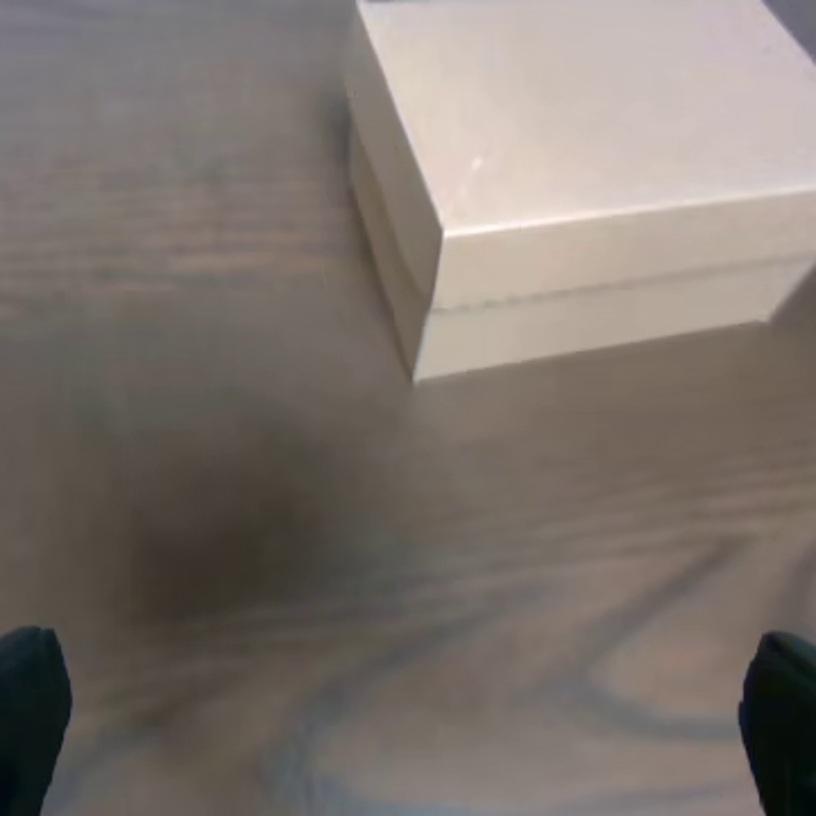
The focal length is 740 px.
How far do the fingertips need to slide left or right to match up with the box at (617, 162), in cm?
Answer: Estimate: 8 cm to the right.
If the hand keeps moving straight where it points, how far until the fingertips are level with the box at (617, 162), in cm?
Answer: Estimated 21 cm.
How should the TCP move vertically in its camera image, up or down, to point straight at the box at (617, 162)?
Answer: I'd say up.
